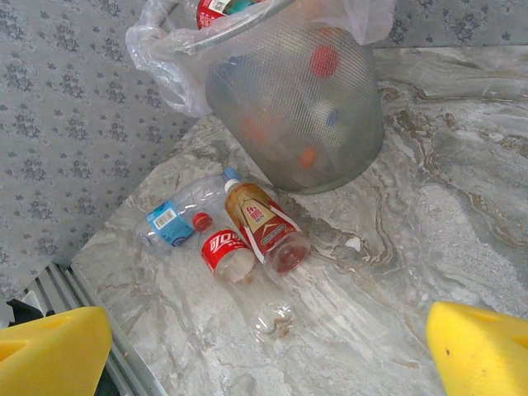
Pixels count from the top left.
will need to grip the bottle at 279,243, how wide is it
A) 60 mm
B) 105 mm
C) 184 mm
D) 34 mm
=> A) 60 mm
